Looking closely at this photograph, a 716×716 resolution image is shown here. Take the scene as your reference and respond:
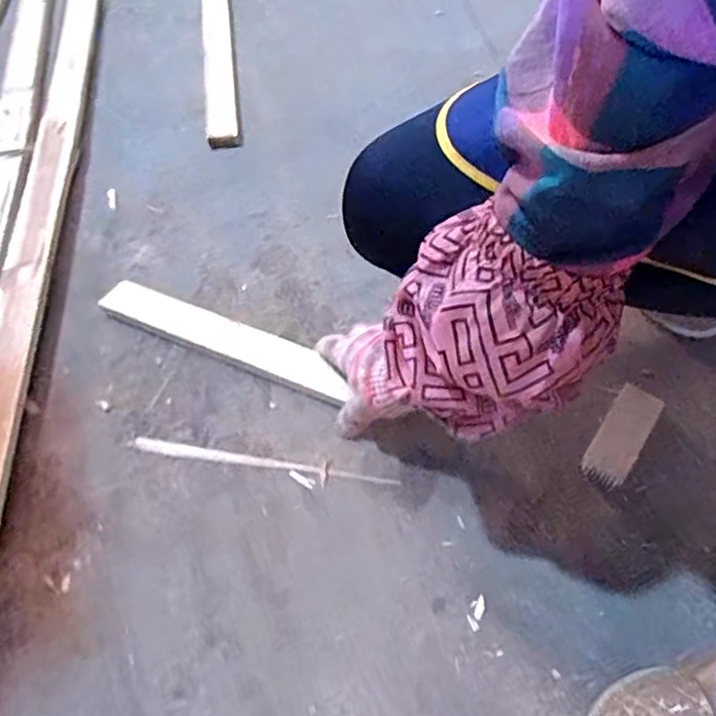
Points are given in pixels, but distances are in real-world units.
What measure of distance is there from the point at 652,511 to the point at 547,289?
0.974 feet

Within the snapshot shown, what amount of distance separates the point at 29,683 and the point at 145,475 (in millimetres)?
158

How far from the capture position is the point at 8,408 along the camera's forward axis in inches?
23.00

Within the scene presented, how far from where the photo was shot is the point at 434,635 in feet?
1.572

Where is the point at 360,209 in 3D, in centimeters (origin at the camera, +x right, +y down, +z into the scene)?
(0.5, -11.5, 46.1)

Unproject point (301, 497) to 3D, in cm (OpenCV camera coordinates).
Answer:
(-4.3, 11.5, 54.4)

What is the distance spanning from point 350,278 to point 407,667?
38.2 centimetres

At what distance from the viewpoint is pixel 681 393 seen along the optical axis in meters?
0.572

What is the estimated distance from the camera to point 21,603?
1.707 feet

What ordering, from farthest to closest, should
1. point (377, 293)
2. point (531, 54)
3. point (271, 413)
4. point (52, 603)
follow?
point (377, 293), point (271, 413), point (52, 603), point (531, 54)

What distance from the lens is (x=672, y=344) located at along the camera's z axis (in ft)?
1.942

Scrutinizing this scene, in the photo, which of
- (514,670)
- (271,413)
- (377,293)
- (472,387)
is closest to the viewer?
(472,387)

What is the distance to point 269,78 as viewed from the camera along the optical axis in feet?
2.969

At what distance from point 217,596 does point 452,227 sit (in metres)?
0.337

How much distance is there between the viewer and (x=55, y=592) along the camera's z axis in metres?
0.523

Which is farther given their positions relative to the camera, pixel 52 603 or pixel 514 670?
pixel 52 603

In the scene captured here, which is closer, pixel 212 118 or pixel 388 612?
pixel 388 612

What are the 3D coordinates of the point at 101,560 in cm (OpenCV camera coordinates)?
(-19.8, 15.7, 53.4)

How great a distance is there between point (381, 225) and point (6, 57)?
73.3cm

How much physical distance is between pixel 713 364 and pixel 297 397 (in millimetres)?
419

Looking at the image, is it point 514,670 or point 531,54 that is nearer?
point 531,54

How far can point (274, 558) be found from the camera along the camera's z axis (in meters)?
0.518

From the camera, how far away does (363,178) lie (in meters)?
0.454
